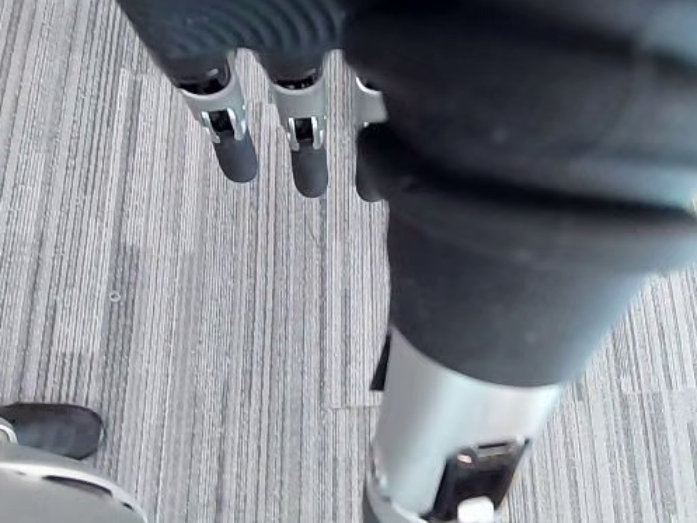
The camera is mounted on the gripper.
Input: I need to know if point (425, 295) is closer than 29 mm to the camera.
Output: No
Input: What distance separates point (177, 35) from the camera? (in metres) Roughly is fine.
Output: Around 0.08 m
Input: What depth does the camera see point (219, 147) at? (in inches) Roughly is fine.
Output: Around 7 in
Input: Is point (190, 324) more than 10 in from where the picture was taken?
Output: Yes
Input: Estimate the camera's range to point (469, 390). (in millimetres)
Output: Around 67 mm
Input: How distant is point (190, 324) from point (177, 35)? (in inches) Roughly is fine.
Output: Around 20 in
